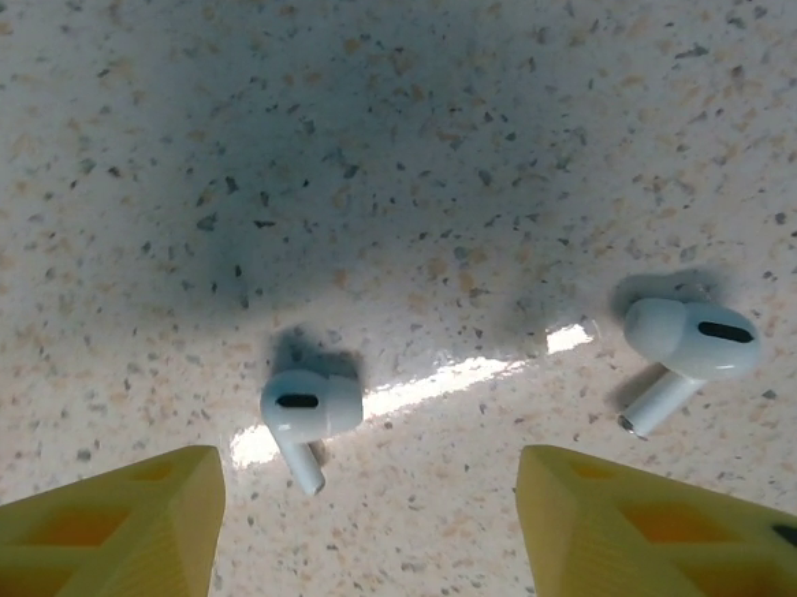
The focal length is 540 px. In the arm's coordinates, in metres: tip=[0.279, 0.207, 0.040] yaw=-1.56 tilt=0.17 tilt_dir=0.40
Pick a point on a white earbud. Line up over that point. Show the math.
White earbud: at (306, 406)
Going straight down, the gripper lands at: (377, 389)
Offset right in the image ~ -0.013 m
Offset up in the image ~ 0.002 m
Image right, in the arm's axes = (cos(yaw), sin(yaw)) = (cos(-1.56), sin(-1.56)) = (0.011, -1.000)
Image up, in the arm's axes = (-sin(yaw), cos(yaw)) = (1.000, 0.011)
Move = offset right * image right + offset up * image up = -0.013 * (0.011, -1.000) + 0.002 * (1.000, 0.011) = (0.002, 0.013) m
Target = tip + move = (0.279, 0.207) + (0.002, 0.013) = (0.281, 0.220) m
Distance to move = sqrt(0.002**2 + 0.013**2) = 0.013 m
Already lined up (within 0.02 m)? 0.013 < 0.02, so yes
